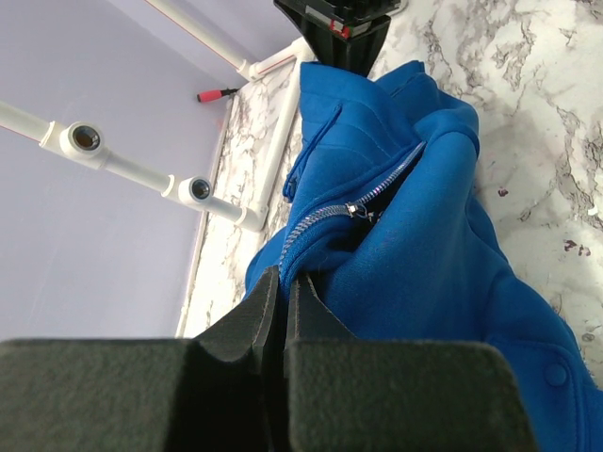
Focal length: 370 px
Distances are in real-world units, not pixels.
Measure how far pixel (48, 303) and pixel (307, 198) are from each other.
0.589 m
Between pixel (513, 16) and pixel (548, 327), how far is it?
0.368 m
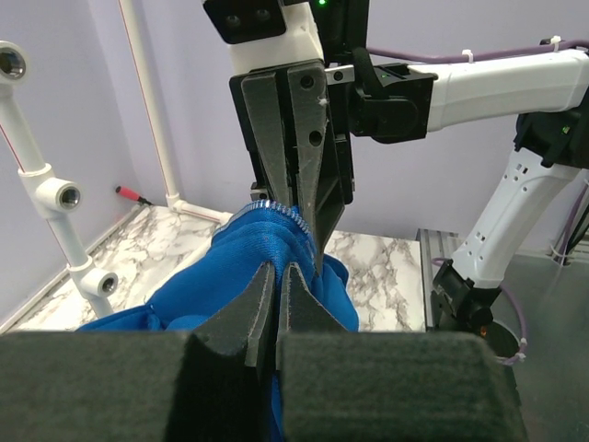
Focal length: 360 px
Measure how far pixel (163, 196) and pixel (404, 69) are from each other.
0.786 m
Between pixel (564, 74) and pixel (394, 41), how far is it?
0.361 m
